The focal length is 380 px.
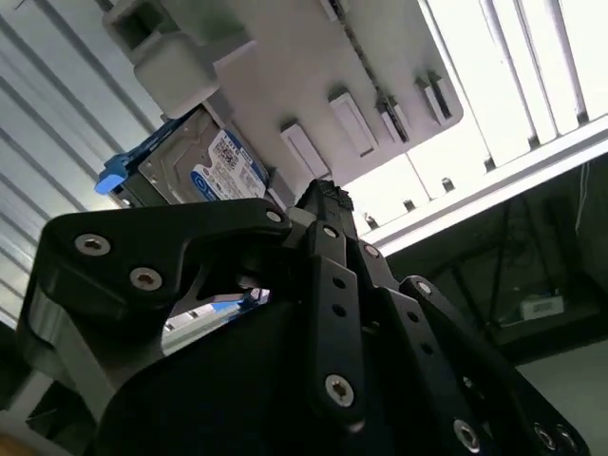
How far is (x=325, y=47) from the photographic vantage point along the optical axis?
0.905 ft

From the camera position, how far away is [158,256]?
3.04 inches

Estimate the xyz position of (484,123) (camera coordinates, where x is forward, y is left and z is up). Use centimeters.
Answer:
(30.9, -15.1, 8.5)

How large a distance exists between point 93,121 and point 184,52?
20.4 centimetres

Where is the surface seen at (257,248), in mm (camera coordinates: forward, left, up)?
(107, 13, -6)

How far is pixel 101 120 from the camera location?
0.32 metres

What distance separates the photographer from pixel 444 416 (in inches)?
2.63

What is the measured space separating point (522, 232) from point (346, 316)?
139.9 cm

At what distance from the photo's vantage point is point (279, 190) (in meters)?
0.31

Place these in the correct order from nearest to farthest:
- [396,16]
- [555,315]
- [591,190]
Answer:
[396,16] → [591,190] → [555,315]

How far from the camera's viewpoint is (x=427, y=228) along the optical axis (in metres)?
0.36

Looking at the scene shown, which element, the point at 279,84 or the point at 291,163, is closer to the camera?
the point at 279,84

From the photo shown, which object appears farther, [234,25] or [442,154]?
[442,154]

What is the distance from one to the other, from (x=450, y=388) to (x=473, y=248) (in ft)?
4.46

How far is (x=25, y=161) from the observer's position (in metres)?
0.34

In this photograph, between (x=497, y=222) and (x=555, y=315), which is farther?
(x=555, y=315)

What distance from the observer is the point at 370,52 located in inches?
10.91

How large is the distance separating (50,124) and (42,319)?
1.043 ft

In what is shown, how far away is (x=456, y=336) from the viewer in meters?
0.10

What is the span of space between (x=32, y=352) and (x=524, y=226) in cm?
143.3

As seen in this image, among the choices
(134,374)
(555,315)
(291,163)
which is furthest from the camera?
(555,315)

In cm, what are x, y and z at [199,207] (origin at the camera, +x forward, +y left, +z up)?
(9.9, 2.7, 0.5)

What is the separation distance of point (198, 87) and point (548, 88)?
276 mm
